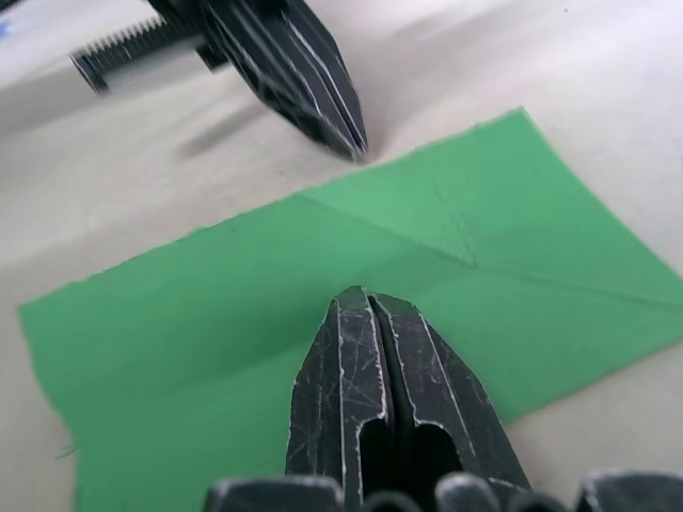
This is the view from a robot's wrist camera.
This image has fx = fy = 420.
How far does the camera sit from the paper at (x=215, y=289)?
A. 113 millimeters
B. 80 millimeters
A.
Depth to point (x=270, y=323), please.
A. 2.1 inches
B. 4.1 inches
B.
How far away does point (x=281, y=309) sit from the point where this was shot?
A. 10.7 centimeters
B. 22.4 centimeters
A.
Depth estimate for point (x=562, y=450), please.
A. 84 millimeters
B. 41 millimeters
A.
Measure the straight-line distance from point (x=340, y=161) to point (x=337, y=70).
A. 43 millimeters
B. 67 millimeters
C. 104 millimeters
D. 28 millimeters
D.
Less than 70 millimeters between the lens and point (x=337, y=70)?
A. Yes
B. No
B.
